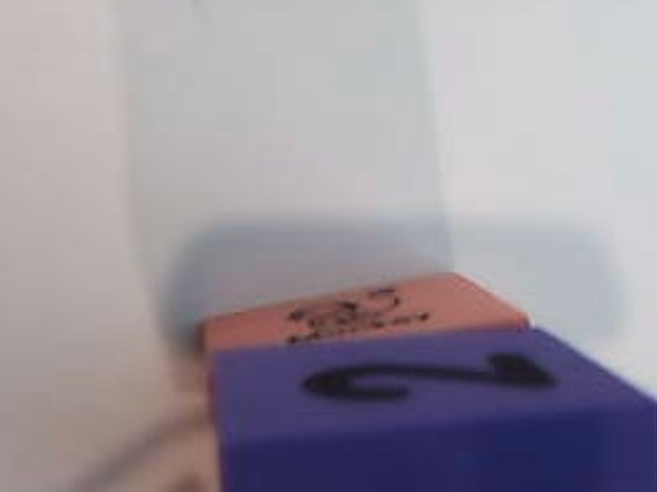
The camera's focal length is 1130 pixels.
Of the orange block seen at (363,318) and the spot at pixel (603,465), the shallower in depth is the spot at pixel (603,465).
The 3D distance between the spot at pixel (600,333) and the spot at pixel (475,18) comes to 2.7 inches.
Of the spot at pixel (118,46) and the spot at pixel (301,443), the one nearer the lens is the spot at pixel (301,443).
